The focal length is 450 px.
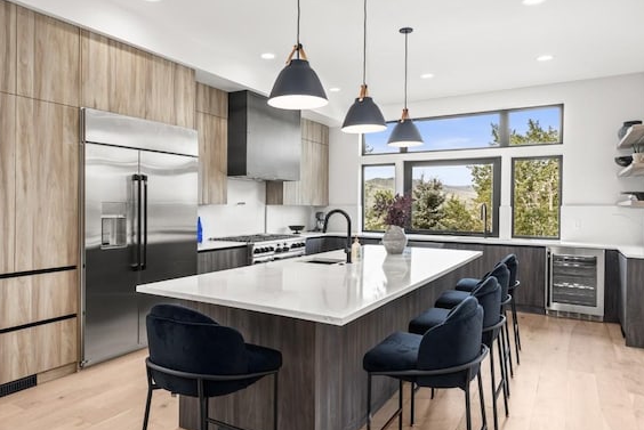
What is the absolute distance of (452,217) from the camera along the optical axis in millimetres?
6794

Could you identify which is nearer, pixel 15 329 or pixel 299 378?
pixel 299 378

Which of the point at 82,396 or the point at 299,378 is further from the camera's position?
the point at 82,396

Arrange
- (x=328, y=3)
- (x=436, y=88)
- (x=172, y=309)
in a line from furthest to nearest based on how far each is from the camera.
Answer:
(x=436, y=88), (x=328, y=3), (x=172, y=309)

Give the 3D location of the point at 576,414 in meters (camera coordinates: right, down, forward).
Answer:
(1.60, 1.26, 2.90)

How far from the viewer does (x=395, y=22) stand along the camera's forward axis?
3.99 m

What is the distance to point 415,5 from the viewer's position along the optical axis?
366 centimetres

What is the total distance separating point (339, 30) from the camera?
4208 millimetres

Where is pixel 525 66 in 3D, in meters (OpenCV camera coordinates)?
(2.37, -1.73, 5.26)

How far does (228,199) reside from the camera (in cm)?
591

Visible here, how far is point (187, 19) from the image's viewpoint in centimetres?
399

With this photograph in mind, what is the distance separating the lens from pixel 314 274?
279 cm

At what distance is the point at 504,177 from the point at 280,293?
5049 mm

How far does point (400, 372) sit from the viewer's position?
2064 millimetres

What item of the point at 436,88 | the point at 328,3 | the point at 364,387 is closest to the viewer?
the point at 364,387

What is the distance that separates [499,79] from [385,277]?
4.17 meters

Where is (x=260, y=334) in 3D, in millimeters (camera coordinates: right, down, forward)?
(-315, 615, 2316)

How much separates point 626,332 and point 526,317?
48.3 inches

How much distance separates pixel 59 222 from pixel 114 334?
1048 mm

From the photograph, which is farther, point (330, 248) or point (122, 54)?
point (330, 248)

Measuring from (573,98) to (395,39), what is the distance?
2.90 m

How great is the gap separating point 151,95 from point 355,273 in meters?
2.59

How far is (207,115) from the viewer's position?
513cm
